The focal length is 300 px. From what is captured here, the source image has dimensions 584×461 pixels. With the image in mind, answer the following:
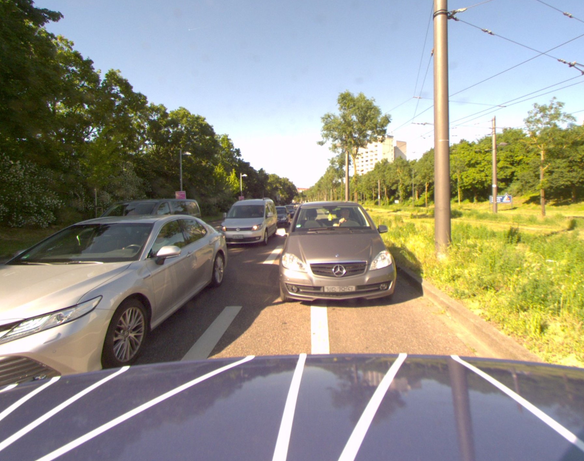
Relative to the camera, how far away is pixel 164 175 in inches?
1236

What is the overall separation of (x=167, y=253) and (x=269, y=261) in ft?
14.9

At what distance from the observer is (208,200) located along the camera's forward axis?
138 ft

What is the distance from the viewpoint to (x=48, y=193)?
55.9 ft

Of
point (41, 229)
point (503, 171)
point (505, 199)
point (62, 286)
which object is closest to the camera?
point (62, 286)

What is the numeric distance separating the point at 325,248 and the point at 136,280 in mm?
2515

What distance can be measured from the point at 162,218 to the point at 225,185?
31337mm

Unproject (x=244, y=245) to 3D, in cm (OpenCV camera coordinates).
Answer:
(-167, 50, 1071)

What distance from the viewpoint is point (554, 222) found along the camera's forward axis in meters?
14.9

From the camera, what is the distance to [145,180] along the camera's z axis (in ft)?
89.8

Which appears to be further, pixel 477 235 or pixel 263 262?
pixel 477 235

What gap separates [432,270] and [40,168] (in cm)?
2303

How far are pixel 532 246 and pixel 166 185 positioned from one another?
27771mm

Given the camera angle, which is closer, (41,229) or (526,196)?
(41,229)

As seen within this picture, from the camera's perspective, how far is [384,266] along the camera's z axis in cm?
442

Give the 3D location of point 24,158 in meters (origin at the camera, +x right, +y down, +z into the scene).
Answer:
(-17.30, -4.70, 19.58)

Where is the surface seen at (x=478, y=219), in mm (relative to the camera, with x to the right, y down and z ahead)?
(12896, -807, 19841)

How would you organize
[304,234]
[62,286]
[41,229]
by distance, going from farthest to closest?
[41,229] → [304,234] → [62,286]

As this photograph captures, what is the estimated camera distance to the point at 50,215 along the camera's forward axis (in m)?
15.5

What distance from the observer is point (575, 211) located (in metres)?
30.6

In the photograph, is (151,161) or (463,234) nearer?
(463,234)

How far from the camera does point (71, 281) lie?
326 cm

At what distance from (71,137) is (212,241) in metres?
20.4
